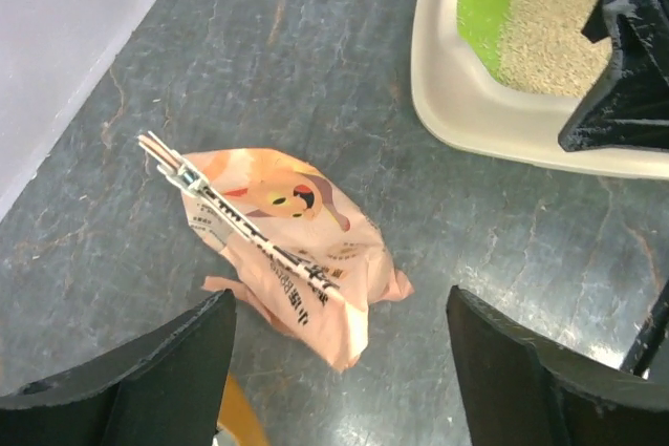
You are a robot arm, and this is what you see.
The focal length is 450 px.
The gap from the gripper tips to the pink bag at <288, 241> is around 9.8 inches.
